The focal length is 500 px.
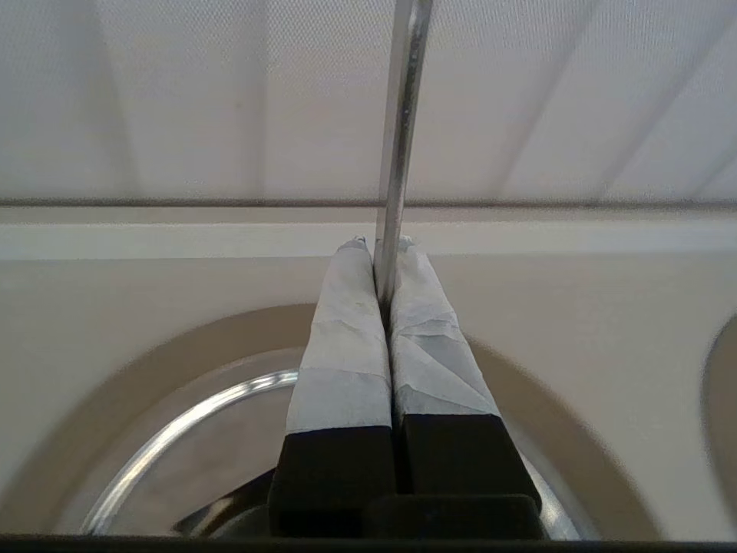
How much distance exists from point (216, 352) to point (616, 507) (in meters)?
0.220

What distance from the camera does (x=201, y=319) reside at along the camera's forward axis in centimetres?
27.9

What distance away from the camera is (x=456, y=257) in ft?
1.119

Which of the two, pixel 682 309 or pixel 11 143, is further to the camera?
pixel 682 309

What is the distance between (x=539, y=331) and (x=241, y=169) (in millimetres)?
207

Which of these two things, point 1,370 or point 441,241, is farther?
point 441,241

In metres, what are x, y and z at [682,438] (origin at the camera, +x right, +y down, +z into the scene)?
(0.174, 0.091, 0.288)

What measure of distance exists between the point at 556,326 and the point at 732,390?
0.353 ft

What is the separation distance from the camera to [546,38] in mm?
256

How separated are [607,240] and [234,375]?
27.1 centimetres

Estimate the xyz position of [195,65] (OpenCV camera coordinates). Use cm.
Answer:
(-8.4, -10.2, 23.5)

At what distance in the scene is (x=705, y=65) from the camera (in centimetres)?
28.5

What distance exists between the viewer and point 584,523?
0.245 meters

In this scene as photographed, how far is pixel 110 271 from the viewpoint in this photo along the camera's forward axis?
0.942 ft

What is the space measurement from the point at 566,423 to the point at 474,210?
14.5 cm

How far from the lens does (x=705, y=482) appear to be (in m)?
0.273

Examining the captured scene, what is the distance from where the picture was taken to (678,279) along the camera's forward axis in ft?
1.192

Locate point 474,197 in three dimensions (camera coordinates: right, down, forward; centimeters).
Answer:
(7.0, -5.3, 34.1)

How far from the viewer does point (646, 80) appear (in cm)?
28.7

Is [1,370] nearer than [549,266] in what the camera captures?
Yes

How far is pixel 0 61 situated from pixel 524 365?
1.028ft
